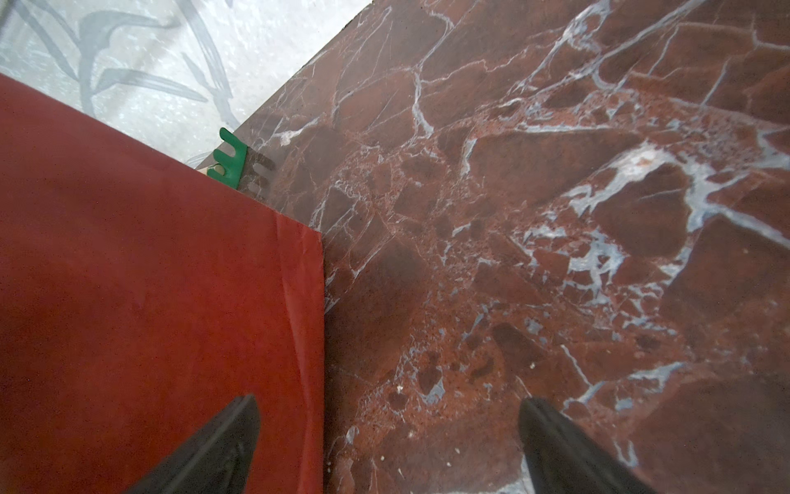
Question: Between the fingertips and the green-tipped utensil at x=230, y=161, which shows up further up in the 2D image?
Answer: the green-tipped utensil at x=230, y=161

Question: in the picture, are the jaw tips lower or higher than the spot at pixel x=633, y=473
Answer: higher

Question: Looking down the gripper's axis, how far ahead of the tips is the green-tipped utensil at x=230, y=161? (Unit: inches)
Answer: 12.9 in

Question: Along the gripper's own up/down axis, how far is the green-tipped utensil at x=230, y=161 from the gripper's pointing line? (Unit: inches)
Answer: 0.7 in up

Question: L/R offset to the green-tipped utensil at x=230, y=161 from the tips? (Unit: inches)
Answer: 8.6 in left

